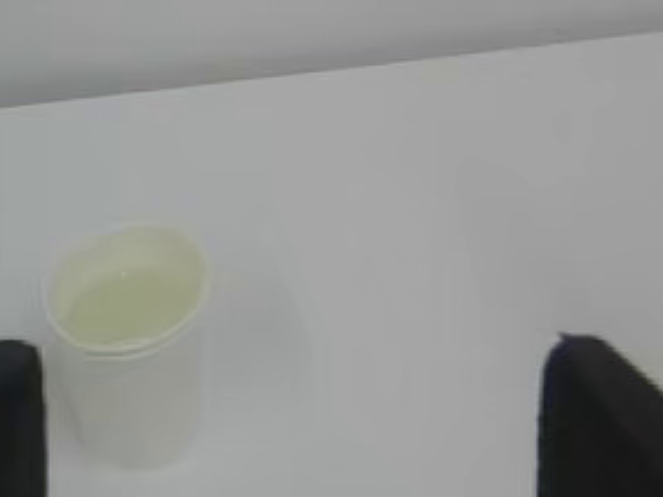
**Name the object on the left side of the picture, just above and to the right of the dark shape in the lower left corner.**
A white cup

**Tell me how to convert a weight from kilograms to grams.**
Multiply the number of kilograms by 1000 to get grams.

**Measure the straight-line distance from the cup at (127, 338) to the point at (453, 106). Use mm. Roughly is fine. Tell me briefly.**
Roughly 323 millimetres in a straight line.

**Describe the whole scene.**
A white cup holding a pale yellowish liquid stands on a plain white surface. Dark gripper fingers show at the lower left and lower right edges, and a pale grey band runs along the top of the picture.

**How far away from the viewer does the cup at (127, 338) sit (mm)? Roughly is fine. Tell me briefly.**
Looks like 446 millimetres.

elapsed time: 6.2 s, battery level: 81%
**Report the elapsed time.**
6.2 s

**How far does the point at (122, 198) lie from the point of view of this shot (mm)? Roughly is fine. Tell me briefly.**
Depth: 624 millimetres.

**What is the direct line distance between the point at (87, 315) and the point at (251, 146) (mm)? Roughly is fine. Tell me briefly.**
I get 241 millimetres.

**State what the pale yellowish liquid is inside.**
The pale yellowish liquid is inside the white cup.

